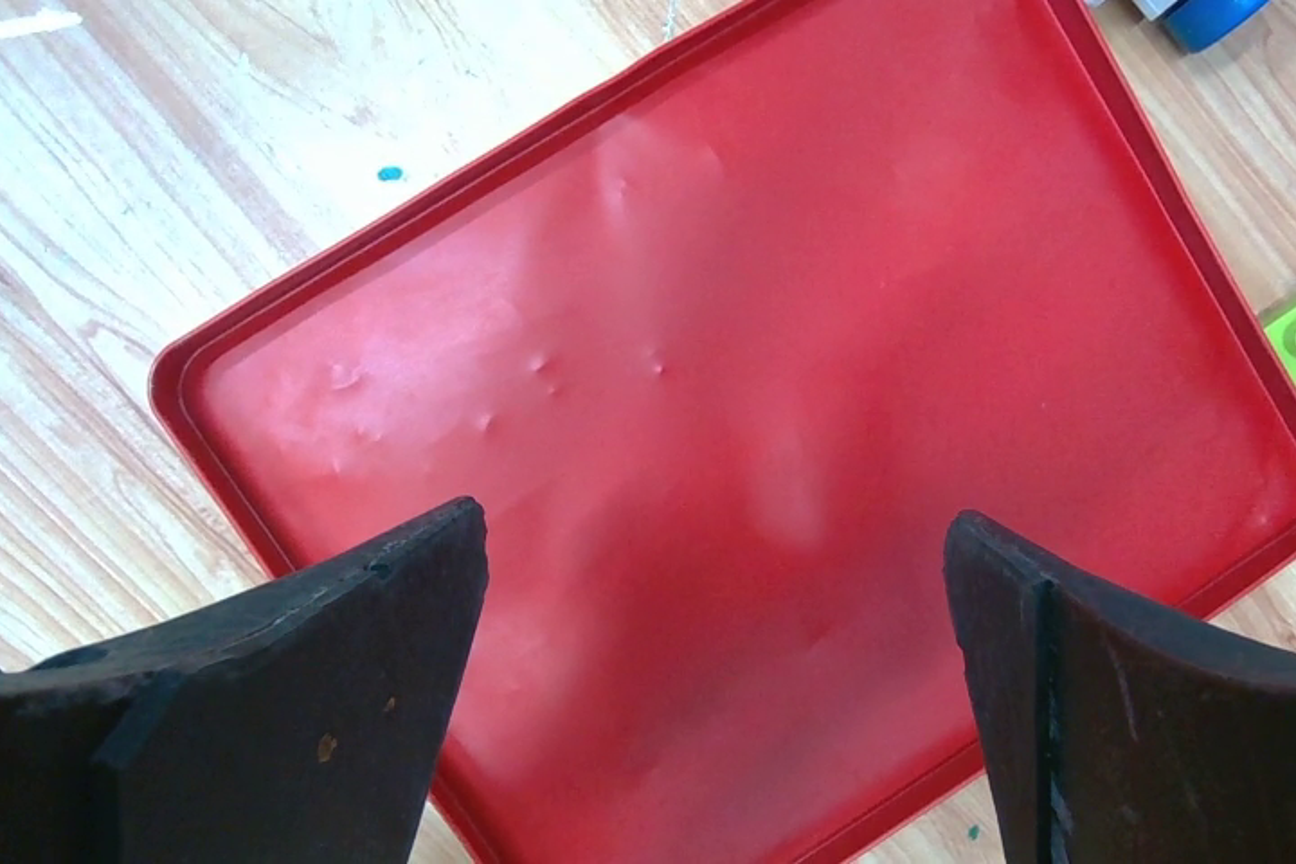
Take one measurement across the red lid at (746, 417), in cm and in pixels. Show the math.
Real size ≈ 20.4 cm
Endpoints: (563, 111), (964, 779)
Apparent size = √((964 − 563)² + (779 − 111)²) = 779 px
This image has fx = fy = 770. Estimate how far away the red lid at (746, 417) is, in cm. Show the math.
Depth = focal length × real size / apparent size = 770 × 20.4 / 779 = 20.2 cm
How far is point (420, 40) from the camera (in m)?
0.19
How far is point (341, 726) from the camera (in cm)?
9.6
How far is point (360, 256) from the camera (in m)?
0.19
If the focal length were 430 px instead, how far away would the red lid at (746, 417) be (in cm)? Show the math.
Depth = focal length × real size / apparent size = 430 × 20.4 / 779 = 11.3 cm
